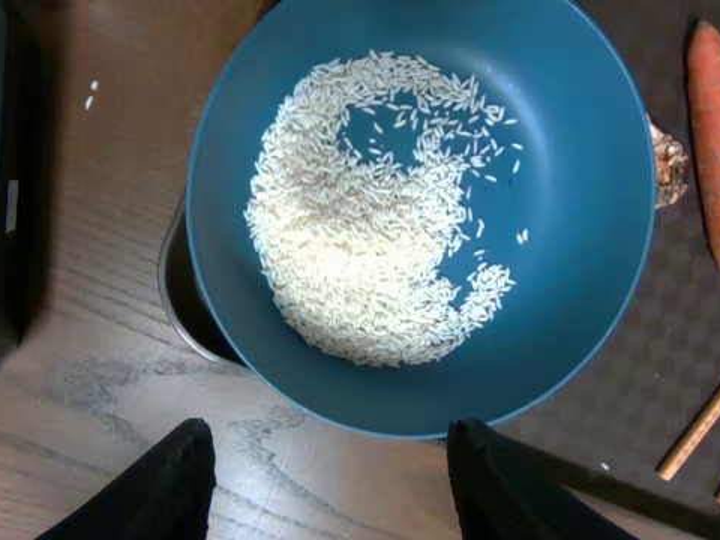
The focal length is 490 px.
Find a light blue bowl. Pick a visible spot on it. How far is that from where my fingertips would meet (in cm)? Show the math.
Where the fingertips would meet: pixel (328, 443), depth ≈ 9.5 cm
Light blue bowl: pixel (533, 47), depth ≈ 21.8 cm
Forward = object depth - fingertip depth = 21.8 - 9.5 = 12.3 cm
Right of the fingertips ≈ 9.1 cm
Down from the fingertips ≈ -13.4 cm
Distance = √(forward² + right² + down²) = √(12.3² + 9.1² + (-13.4)²) = 20.3 cm
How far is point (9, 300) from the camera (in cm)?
21.7
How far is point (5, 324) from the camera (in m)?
0.213
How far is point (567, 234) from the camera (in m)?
0.243
